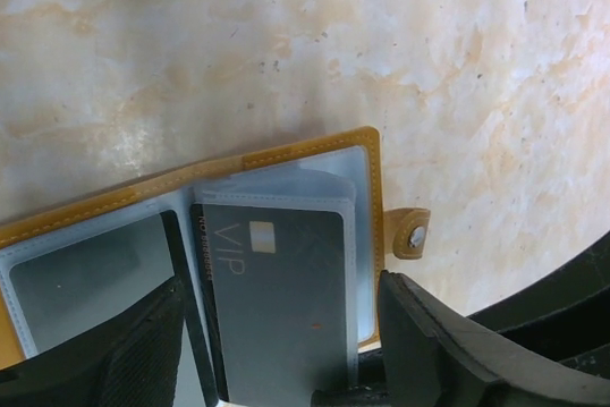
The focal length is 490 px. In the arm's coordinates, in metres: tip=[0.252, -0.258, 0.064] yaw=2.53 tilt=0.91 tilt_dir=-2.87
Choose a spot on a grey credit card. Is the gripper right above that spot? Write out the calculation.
Grey credit card: pixel (268, 249)
Where the gripper would land: (239, 265)
Gap right in the picture ≈ 0.005 m
Gap up in the picture ≈ 0.006 m
Picture right, in the arm's axes = (cos(yaw), sin(yaw)) = (cos(2.53), sin(2.53)) = (-0.819, 0.574)
Picture up, in the arm's axes = (-sin(yaw), cos(yaw)) = (-0.574, -0.819)
Move = gap right × picture right + gap up × picture up = 0.005 × (-0.819, 0.574) + 0.006 × (-0.574, -0.819) = (-0.008, -0.002) m
Target = tip + move = (0.252, -0.258) + (-0.008, -0.002) = (0.244, -0.260) m
Length of the move = √((-0.008)² + (-0.002)²) = 0.008 m
Lined up (within 0.02 m)? 0.008 < 0.02, so yes
